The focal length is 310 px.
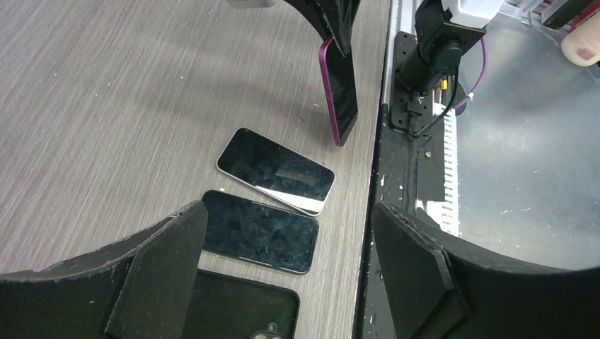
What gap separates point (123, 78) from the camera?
0.41 meters

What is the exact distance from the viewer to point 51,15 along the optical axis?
417 mm

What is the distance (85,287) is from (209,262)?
306 mm

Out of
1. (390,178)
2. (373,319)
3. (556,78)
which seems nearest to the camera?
(373,319)

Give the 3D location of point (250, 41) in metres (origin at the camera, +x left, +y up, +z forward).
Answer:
(0.077, 0.201, 0.473)

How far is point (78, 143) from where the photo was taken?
365 millimetres

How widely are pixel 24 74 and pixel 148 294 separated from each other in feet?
1.47

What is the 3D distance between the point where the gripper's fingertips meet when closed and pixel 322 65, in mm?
211

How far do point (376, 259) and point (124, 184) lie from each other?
1.059 ft

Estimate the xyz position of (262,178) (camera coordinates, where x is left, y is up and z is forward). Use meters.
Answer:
(0.047, -0.010, 0.391)

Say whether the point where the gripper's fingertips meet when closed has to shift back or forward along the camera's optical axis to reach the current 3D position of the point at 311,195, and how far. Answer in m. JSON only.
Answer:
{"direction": "forward", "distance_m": 0.245}

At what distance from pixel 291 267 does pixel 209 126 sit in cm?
21.2

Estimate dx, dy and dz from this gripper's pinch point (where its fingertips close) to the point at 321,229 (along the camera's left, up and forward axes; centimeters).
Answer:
(-3.1, -5.8, 24.1)

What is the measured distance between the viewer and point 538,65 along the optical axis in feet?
1.96

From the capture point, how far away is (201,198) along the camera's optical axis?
1.222 feet

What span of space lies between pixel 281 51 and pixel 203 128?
0.18m

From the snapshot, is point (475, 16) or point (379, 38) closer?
point (475, 16)

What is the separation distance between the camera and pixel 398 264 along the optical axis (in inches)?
4.49

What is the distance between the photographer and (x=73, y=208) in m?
0.34

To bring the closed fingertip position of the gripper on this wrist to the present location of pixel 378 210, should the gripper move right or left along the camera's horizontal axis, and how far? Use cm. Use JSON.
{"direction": "right", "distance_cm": 3.9}

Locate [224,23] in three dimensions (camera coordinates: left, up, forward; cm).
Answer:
(11.8, 23.0, 47.5)

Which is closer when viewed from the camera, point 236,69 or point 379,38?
point 236,69

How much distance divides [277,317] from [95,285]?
1.021ft

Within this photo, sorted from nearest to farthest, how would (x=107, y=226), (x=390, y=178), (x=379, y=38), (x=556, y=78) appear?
(x=107, y=226) < (x=390, y=178) < (x=379, y=38) < (x=556, y=78)

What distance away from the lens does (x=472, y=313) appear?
6.9 centimetres

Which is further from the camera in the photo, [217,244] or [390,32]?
[390,32]

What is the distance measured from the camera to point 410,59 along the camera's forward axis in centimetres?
46.5
